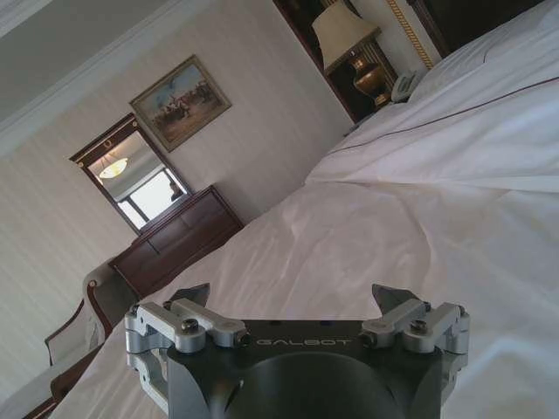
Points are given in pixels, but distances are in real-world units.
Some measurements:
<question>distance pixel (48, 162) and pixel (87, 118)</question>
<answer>Around 1.9 ft, point to point.</answer>
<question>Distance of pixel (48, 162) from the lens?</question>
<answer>10.6 ft or so.</answer>
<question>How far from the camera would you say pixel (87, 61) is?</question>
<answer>10.2 ft, roughly.</answer>
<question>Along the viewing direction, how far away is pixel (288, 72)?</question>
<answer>Close to 11.2 ft.</answer>
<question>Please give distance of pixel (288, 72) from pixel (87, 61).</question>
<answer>It comes to 6.2 ft.</answer>
